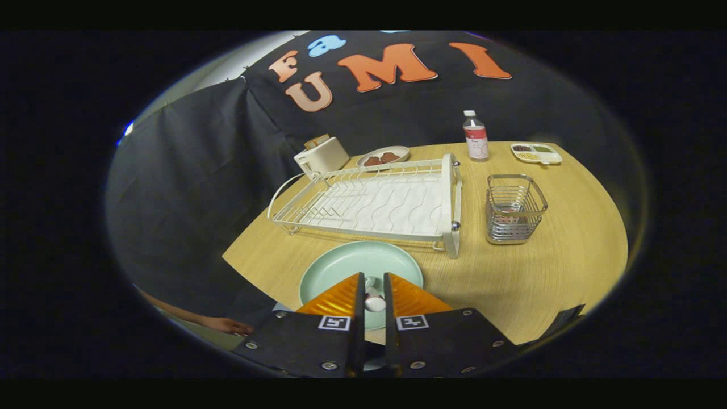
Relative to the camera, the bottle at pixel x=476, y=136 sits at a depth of 33.3 centimeters.
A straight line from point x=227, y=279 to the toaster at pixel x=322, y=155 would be 100.8 centimeters long.
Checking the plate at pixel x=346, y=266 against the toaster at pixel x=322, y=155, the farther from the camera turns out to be the toaster.
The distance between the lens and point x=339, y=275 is 27.9 centimeters.
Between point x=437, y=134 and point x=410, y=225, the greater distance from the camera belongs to point x=437, y=134.
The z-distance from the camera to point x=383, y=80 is 50.1 centimeters.
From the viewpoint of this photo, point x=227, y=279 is 74.0 centimeters away.
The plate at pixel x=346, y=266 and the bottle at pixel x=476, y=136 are 49.7 centimeters apart.
